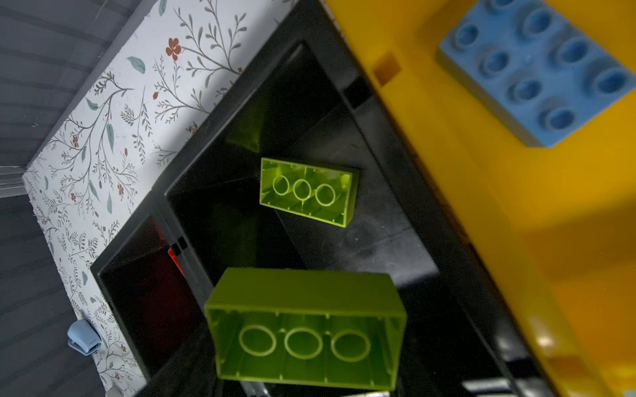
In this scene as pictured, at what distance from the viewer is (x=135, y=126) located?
9.66 inches

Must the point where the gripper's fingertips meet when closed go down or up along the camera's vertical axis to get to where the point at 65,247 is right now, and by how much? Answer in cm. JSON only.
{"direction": "down", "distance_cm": 3.9}

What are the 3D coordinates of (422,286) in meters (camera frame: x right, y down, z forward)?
(0.074, 0.056, 0.145)

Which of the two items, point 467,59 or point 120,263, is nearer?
point 467,59

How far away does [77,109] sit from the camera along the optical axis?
29.2 centimetres

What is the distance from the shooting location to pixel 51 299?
0.472 meters

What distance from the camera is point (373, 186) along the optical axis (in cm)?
14.6

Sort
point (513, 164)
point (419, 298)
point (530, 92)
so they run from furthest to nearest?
1. point (419, 298)
2. point (513, 164)
3. point (530, 92)

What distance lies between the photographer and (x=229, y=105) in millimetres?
90

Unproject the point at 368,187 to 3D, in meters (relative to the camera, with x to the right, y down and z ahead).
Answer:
(0.040, -0.004, 0.147)

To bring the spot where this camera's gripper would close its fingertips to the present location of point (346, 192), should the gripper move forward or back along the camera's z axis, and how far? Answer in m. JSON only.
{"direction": "forward", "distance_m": 0.040}

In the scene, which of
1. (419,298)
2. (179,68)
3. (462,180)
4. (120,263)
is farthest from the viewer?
(179,68)

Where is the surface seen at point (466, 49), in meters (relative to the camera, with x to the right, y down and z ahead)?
(0.068, -0.058, 0.095)

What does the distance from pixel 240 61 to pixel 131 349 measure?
22.9 centimetres

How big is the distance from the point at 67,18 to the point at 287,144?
10.97 inches

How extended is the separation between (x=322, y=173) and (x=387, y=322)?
3.42 inches

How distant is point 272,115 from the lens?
0.108 m

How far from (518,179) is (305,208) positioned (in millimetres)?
116

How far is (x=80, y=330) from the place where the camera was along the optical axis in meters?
0.401

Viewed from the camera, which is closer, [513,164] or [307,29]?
[307,29]

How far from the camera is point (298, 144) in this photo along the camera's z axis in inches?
6.43

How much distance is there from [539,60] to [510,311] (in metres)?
0.091

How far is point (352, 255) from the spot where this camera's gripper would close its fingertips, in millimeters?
74

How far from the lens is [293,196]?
15.5 cm

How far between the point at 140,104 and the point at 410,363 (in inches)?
11.83

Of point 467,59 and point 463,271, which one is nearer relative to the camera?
point 463,271

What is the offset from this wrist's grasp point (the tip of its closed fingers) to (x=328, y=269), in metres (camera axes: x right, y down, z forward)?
(0.015, 0.003, 0.076)
